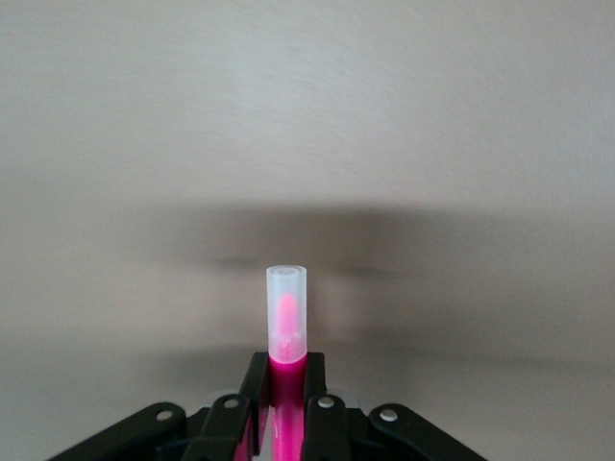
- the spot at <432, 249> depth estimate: 16.9 centimetres
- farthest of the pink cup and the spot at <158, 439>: no pink cup visible
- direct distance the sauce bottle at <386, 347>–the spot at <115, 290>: not in frame
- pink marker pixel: <286, 318>
